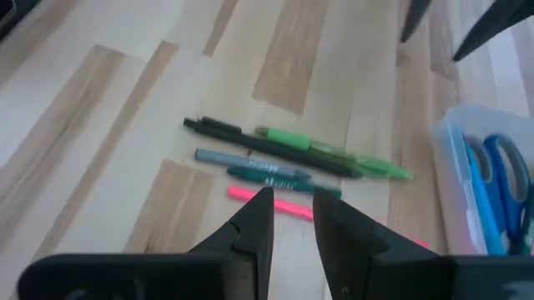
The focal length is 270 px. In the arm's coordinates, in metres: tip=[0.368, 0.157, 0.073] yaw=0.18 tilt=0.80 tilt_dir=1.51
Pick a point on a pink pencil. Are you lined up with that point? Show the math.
Pink pencil: pixel (239, 194)
Where the gripper would land, going straight down: (252, 228)
Offset right in the image ~ -0.010 m
Offset up in the image ~ 0.022 m
Image right, in the arm's axes = (cos(yaw), sin(yaw)) = (cos(0.18), sin(0.18)) = (0.984, 0.179)
Image up, in the arm's axes = (-sin(yaw), cos(yaw)) = (-0.179, 0.984)
Move = offset right * image right + offset up * image up = -0.010 * (0.984, 0.179) + 0.022 * (-0.179, 0.984) = (-0.014, 0.020) m
New position = tip + move = (0.368, 0.157) + (-0.014, 0.020) = (0.354, 0.177) m
Distance to move = sqrt((-0.014)**2 + 0.020**2) = 0.024 m
Lined up (within 0.02 m)? 0.024 >= 0.02, so no
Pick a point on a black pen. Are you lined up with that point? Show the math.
Black pen: pixel (260, 145)
Where the gripper would land, going straight down: (252, 228)
Offset right in the image ~ 0.004 m
Offset up in the image ~ 0.062 m
Image right, in the arm's axes = (cos(yaw), sin(yaw)) = (cos(0.18), sin(0.18)) = (0.984, 0.179)
Image up, in the arm's axes = (-sin(yaw), cos(yaw)) = (-0.179, 0.984)
Move = offset right * image right + offset up * image up = 0.004 * (0.984, 0.179) + 0.062 * (-0.179, 0.984) = (-0.007, 0.062) m
New position = tip + move = (0.368, 0.157) + (-0.007, 0.062) = (0.361, 0.219) m
Distance to move = sqrt((-0.007)**2 + 0.062**2) = 0.062 m
Lined up (within 0.02 m)? 0.062 >= 0.02, so no
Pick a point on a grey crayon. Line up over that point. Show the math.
Grey crayon: pixel (204, 155)
Where the gripper would land, going straight down: (252, 228)
Offset right in the image ~ -0.038 m
Offset up in the image ~ 0.051 m
Image right, in the arm's axes = (cos(yaw), sin(yaw)) = (cos(0.18), sin(0.18)) = (0.984, 0.179)
Image up, in the arm's axes = (-sin(yaw), cos(yaw)) = (-0.179, 0.984)
Move = offset right * image right + offset up * image up = -0.038 * (0.984, 0.179) + 0.051 * (-0.179, 0.984) = (-0.047, 0.043) m
New position = tip + move = (0.368, 0.157) + (-0.047, 0.043) = (0.321, 0.200) m
Distance to move = sqrt((-0.047)**2 + 0.043**2) = 0.064 m
Already lined up (within 0.02 m)? 0.064 >= 0.02, so no
